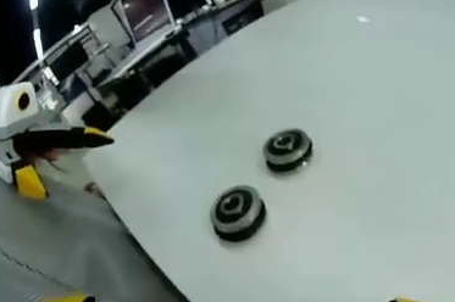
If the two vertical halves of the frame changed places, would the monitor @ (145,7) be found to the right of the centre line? yes
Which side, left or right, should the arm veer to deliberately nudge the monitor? left
